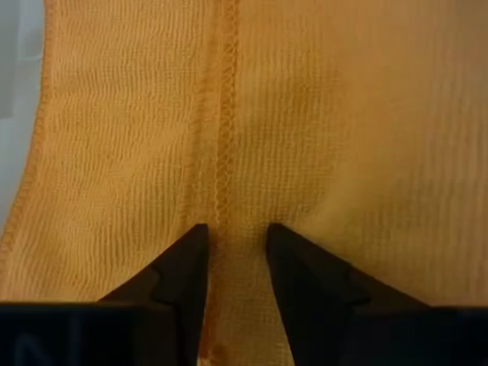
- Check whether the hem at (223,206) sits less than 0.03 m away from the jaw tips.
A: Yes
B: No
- A: Yes
